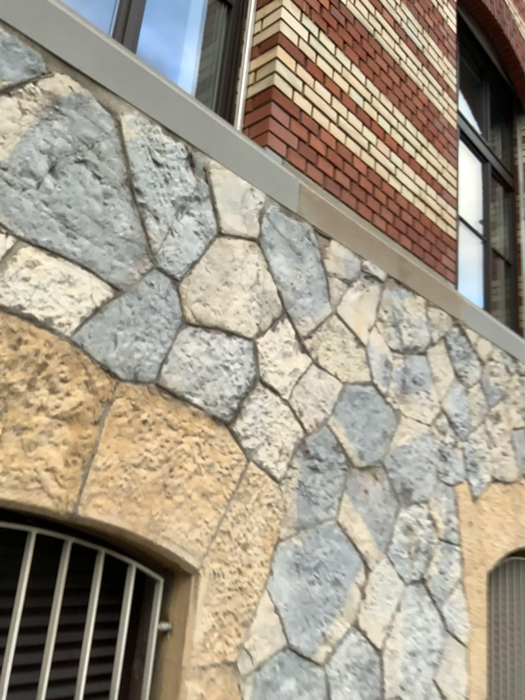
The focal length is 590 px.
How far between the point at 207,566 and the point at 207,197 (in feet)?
3.86

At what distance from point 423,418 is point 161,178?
1.74 meters

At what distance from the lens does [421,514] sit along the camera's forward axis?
8.82 ft

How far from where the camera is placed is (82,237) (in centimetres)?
160

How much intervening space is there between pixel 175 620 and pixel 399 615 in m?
1.18

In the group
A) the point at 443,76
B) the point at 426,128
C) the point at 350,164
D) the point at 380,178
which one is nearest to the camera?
the point at 350,164

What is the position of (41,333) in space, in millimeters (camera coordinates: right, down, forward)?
(-553, -22, 1474)

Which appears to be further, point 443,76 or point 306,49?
point 443,76

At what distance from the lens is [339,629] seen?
210cm

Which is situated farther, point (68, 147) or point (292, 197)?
point (292, 197)

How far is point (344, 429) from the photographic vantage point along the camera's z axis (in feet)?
7.87

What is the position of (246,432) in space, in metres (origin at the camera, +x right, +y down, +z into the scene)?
(-0.05, 0.30, 1.96)

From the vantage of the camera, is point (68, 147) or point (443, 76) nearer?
point (68, 147)

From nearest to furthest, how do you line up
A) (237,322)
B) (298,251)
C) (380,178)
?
(237,322), (298,251), (380,178)

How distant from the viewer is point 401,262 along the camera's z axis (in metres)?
2.94

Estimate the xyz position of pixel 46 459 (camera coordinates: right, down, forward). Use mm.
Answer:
(-529, 287, 1446)

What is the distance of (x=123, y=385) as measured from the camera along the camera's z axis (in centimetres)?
164

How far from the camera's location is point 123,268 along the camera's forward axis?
1.69 metres

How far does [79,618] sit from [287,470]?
2.62ft

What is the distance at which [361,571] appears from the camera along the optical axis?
7.65 feet

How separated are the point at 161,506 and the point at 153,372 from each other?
1.25 ft

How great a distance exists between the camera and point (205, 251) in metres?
1.94

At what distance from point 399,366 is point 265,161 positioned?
1.16 meters
